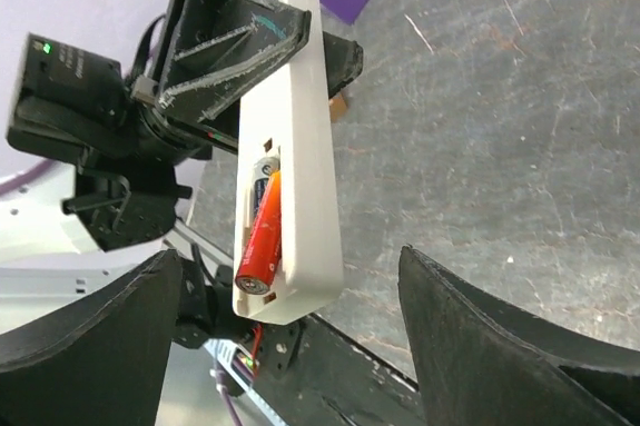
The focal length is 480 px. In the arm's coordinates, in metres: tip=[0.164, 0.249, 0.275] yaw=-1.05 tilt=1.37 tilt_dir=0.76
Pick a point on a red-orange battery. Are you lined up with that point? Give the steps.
Red-orange battery: at (264, 247)
Where the gripper would land if lowered vertically: (288, 260)
Gap right in the image ≈ 0.003 m
Gap up in the image ≈ 0.002 m
Image right, in the arm's axes = (cos(yaw), sin(yaw)) = (cos(-1.05), sin(-1.05)) = (0.498, -0.867)
Image up, in the arm's axes = (-sin(yaw), cos(yaw)) = (0.867, 0.498)
Move = gap right * image right + gap up * image up = 0.003 * (0.498, -0.867) + 0.002 * (0.867, 0.498) = (0.003, -0.002) m
Goal = tip + move = (0.164, 0.249) + (0.003, -0.002) = (0.167, 0.247) m
Distance to move = sqrt(0.003^2 + (-0.002)^2) = 0.004 m
Lined up (within 0.02 m)? 0.004 < 0.02, so yes
